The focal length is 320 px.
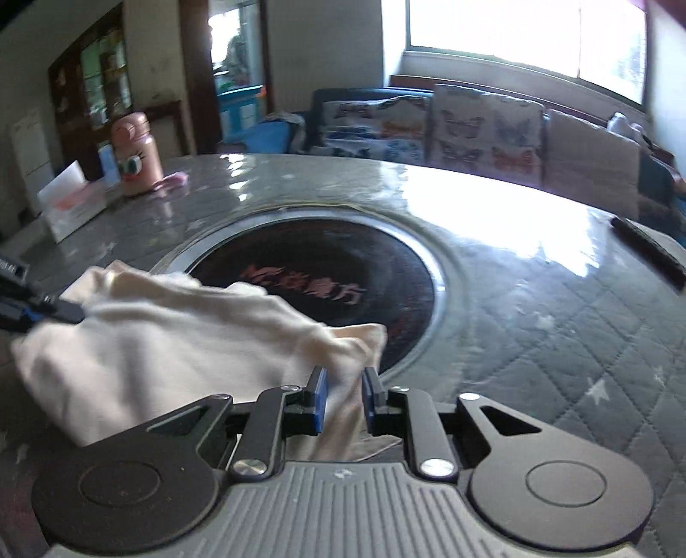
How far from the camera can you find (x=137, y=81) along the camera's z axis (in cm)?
202.7

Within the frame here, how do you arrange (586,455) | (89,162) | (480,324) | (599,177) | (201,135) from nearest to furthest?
(586,455), (480,324), (599,177), (201,135), (89,162)

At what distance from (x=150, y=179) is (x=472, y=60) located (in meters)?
2.380

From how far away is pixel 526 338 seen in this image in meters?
0.210

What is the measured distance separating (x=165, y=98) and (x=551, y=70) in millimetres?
3225

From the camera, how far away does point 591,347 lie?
19.6 cm

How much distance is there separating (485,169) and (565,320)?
57.62 inches

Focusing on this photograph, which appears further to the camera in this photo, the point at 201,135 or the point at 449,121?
the point at 201,135

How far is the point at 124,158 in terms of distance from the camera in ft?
1.398

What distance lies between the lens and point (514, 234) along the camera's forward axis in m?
0.327

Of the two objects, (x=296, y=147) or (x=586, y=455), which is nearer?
(x=586, y=455)

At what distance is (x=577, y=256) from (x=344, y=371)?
314 millimetres

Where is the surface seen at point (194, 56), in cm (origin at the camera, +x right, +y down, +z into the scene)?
(-122.0, -196.6, 183.9)

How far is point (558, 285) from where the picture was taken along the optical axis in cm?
25.6

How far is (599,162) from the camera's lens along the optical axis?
1.146 metres

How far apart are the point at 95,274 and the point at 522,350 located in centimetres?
37.8

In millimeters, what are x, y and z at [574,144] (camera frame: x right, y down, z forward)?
(1204, -792, 1187)

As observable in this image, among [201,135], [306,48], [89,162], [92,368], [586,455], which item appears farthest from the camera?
[89,162]

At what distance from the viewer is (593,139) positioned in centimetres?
111.9

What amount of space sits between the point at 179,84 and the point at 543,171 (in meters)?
2.754

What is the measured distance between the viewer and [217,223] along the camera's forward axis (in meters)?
0.360

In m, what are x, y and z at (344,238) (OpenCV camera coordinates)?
(0.001, -0.060, 0.323)

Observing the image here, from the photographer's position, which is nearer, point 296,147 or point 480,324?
point 480,324
